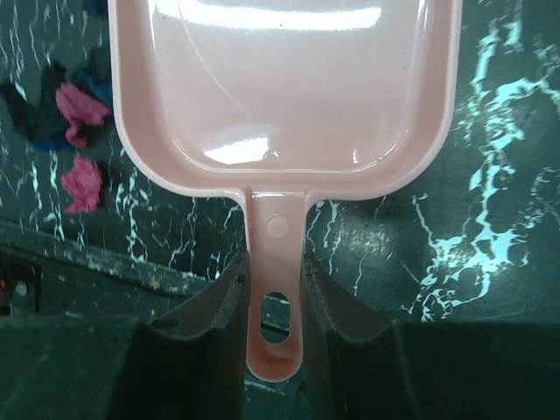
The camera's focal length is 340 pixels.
depth at the spot at pixel (245, 17) - 147 mm.
depth at the spot at pixel (381, 60) - 146 mm.
depth at the spot at pixel (137, 18) - 148 mm.
depth at the spot at pixel (72, 254) - 435 mm.
